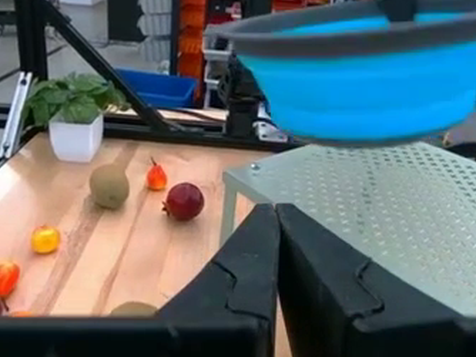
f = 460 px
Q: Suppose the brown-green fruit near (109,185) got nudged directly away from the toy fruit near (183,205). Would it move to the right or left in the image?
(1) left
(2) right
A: (1) left
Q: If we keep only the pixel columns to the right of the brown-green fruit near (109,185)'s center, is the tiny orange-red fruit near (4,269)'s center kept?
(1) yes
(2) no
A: (2) no
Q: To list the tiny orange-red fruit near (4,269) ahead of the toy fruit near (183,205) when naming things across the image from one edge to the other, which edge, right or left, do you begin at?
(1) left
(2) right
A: (1) left
